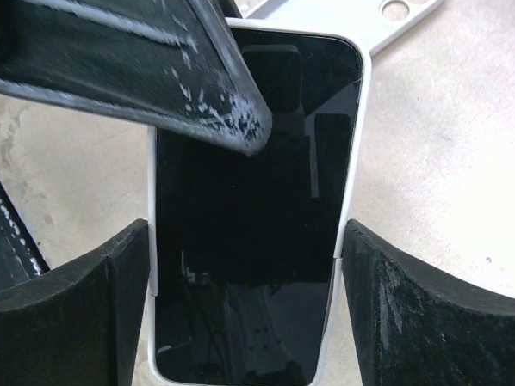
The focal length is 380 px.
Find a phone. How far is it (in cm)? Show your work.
Location: (248, 213)
Edge pixels: (149, 193), (345, 222)
Span in the image = √((345 - 149)² + (222 - 193)²) = 198 px
Actual span ≈ 7.1 cm
Distance = focal length × actual span / span in the image = 380 × 7.1 / 198 = 13.6 cm
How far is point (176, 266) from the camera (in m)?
0.139
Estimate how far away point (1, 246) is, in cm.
27.1
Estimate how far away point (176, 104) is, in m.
0.102
